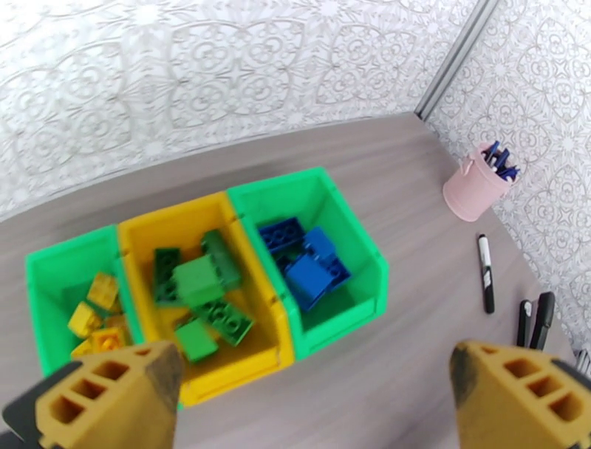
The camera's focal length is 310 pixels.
Please say which is closer to the gripper's fingertips: the small blue plastic brick at pixel column 281, row 234 or the blue lego at pixel column 318, row 245.

blue lego

Does the yellow bin at pixel column 204, row 381 appear to the left or to the right of the blue lego at pixel column 318, row 245 in the frame?

left

Which direction on screen, down or up, brings the small blue plastic brick at pixel column 281, row 234 to the yellow bin at pixel column 204, row 381?

down

If the robot picked up the yellow bin at pixel column 204, row 381 and set it down at the small blue plastic brick at pixel column 281, row 234, would the object move farther from the camera or closer to the camera?

farther

